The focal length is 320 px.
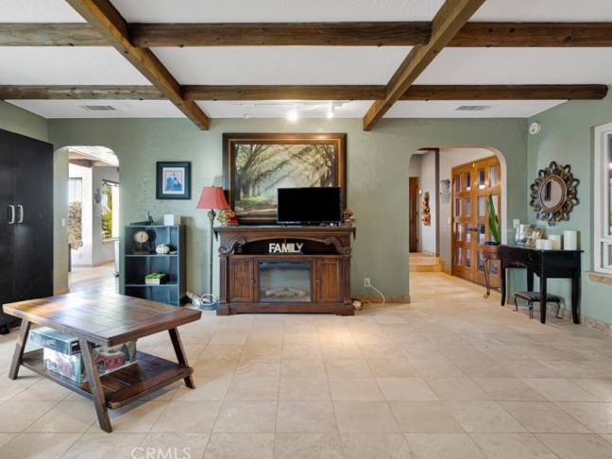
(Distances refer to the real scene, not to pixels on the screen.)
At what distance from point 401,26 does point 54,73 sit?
10.9 ft

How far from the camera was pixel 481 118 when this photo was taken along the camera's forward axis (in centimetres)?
480

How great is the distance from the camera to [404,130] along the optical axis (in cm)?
474

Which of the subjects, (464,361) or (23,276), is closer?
(464,361)

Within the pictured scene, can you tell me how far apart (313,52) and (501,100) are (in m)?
2.44

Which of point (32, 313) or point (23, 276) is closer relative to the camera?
point (32, 313)

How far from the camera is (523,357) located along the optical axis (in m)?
2.95

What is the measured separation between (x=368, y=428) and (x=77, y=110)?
5.02 m

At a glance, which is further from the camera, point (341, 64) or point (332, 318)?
point (332, 318)

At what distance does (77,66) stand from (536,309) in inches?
238

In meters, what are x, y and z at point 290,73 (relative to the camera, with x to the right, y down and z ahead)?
(-0.17, -1.57, 3.26)

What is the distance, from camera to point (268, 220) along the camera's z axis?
4573 mm

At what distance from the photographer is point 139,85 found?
3.50 metres

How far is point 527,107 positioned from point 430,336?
3.30 metres

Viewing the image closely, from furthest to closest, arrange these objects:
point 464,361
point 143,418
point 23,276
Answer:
point 23,276
point 464,361
point 143,418

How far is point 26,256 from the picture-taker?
341 cm

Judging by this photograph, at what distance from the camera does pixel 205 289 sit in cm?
462

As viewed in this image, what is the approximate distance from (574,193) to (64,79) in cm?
592

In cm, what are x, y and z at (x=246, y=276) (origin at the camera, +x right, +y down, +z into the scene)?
(-77, 60, 416)

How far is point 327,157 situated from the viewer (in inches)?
183

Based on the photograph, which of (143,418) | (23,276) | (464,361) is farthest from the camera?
(23,276)

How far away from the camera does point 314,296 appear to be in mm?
4178

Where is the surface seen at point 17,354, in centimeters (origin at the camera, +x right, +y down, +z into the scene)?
(-218, 94, 234)
